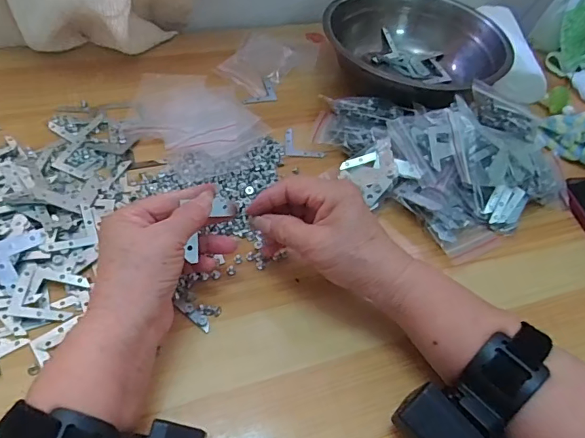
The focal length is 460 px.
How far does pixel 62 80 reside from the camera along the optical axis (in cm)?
52.5

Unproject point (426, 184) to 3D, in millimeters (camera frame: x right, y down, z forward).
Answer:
(124, -32, 428)

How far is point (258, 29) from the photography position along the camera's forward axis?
64.2 cm

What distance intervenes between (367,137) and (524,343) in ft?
0.819

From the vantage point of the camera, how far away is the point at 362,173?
1.460ft

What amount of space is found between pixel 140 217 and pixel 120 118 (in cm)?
21.6

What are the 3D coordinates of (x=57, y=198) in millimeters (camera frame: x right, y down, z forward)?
(-200, -17, 392)

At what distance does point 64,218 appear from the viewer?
385 millimetres

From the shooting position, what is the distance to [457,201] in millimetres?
433

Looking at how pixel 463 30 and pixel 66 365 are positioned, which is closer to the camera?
pixel 66 365

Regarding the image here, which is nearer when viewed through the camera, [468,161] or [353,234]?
[353,234]

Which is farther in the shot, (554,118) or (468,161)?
(554,118)

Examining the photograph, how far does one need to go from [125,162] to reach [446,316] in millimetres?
320

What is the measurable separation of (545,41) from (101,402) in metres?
0.681

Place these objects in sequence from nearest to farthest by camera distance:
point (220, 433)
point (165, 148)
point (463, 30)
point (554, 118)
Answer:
point (220, 433) → point (165, 148) → point (554, 118) → point (463, 30)

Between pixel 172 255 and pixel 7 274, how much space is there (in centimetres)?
14.8

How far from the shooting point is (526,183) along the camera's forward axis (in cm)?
43.5

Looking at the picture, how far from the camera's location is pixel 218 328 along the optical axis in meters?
0.344

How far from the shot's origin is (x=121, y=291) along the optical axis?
26.6 centimetres

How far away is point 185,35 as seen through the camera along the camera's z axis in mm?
611

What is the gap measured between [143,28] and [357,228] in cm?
43.0

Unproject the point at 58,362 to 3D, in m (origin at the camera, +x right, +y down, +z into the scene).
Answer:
(-0.125, 0.077, 0.249)

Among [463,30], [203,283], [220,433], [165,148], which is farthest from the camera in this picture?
[463,30]
